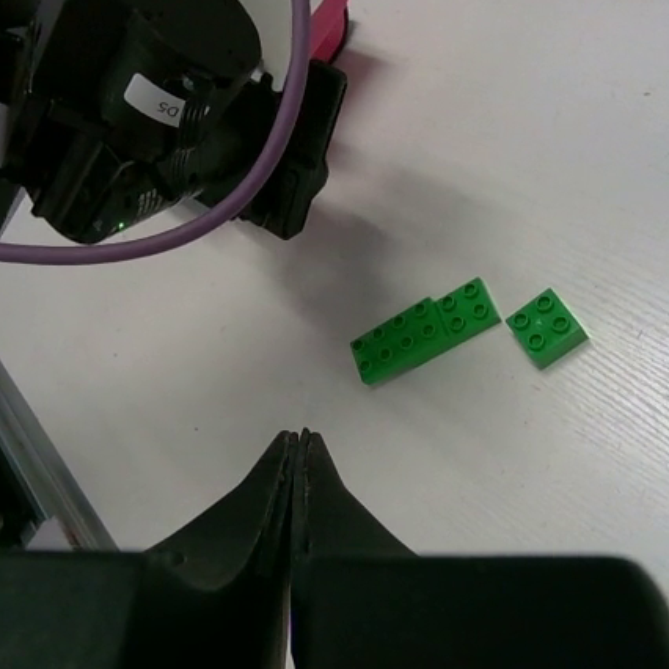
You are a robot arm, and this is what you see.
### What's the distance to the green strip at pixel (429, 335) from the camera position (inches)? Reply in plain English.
From the viewpoint of this photo, the green strip at pixel (429, 335) is 15.1 inches away.

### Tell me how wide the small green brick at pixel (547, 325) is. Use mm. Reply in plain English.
The width of the small green brick at pixel (547, 325) is 32 millimeters.

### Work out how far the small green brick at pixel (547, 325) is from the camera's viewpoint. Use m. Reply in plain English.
The distance from the camera to the small green brick at pixel (547, 325) is 0.347 meters.

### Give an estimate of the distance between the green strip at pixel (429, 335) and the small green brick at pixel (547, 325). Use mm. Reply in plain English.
Measured point to point, the green strip at pixel (429, 335) and the small green brick at pixel (547, 325) are 71 millimeters apart.

